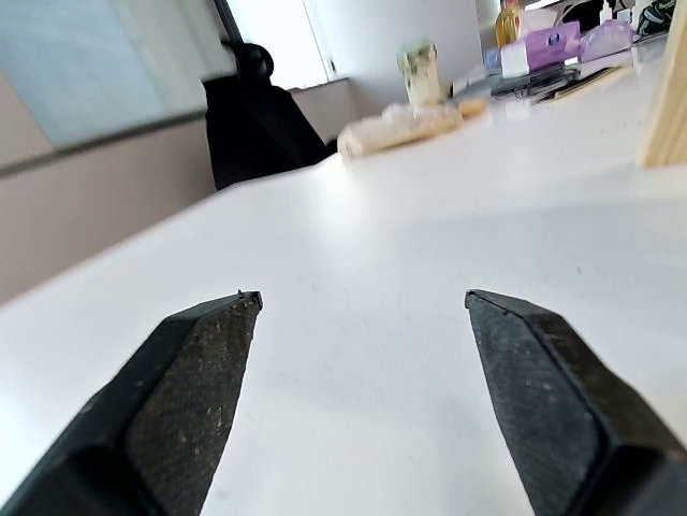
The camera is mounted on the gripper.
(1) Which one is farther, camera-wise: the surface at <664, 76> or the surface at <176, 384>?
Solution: surface at <664, 76>
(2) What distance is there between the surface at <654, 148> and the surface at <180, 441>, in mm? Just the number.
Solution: 284
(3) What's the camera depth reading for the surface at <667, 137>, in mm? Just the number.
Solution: 195
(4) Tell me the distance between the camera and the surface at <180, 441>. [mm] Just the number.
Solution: 60
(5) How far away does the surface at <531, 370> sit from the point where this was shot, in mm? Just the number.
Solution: 64
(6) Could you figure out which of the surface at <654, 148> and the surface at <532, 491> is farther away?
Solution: surface at <654, 148>
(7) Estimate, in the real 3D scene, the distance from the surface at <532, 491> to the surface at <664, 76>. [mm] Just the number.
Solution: 244
